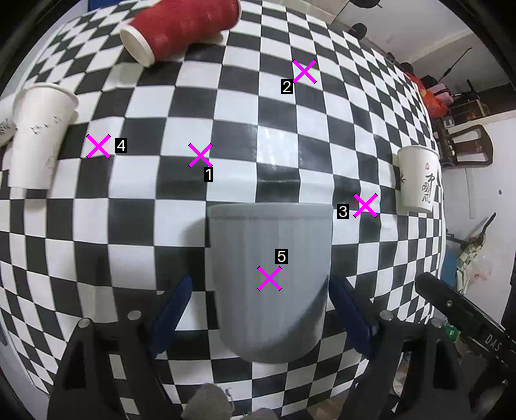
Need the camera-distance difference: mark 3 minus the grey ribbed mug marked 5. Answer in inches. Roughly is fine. ~5 inches
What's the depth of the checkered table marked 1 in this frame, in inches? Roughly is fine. ~6 inches
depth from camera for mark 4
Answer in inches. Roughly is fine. ~5 inches
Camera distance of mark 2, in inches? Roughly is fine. ~8 inches
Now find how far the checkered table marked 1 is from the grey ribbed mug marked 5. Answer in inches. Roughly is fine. ~5 inches
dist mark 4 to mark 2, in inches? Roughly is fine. ~10 inches
